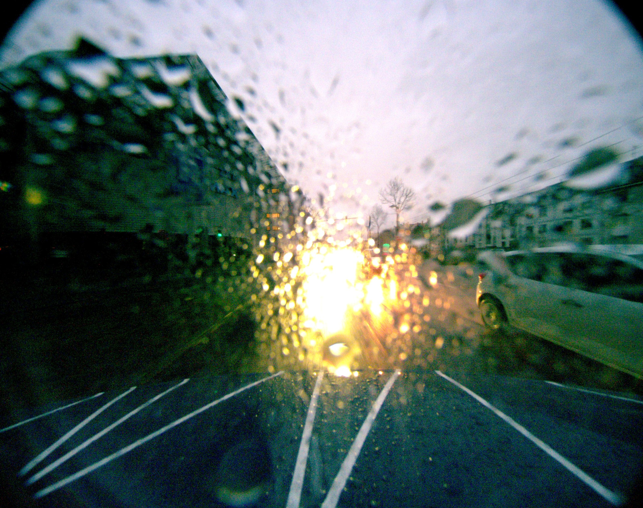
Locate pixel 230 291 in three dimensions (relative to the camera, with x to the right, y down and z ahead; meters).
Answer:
(-3.91, 1.49, 9.57)

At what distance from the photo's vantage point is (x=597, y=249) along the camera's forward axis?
111 feet

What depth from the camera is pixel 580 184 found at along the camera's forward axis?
37230 millimetres

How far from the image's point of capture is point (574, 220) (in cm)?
3709

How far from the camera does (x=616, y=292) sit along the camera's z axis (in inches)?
124

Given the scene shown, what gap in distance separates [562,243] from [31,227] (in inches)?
2836

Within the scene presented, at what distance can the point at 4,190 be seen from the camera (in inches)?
1213

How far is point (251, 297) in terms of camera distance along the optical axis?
28.2 feet

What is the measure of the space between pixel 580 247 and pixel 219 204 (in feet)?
184

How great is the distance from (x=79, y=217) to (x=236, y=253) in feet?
73.5

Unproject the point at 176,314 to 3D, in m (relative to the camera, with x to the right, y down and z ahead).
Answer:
(-3.67, 1.44, 5.66)

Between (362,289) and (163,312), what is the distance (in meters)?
6.95

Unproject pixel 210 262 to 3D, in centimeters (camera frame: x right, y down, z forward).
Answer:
(-1162, 64, 2339)

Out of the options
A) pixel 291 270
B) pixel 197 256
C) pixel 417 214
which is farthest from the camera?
pixel 417 214

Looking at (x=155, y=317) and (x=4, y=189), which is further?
(x=4, y=189)

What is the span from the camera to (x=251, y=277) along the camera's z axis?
47.9 ft

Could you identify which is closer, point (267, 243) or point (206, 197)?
point (206, 197)

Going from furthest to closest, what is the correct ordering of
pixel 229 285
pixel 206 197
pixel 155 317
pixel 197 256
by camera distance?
pixel 197 256
pixel 229 285
pixel 206 197
pixel 155 317

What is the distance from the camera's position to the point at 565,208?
128 ft

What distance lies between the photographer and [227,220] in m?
32.7

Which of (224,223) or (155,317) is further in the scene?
(224,223)

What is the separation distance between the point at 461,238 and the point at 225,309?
80772 millimetres

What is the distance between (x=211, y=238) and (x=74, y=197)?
13.7 meters
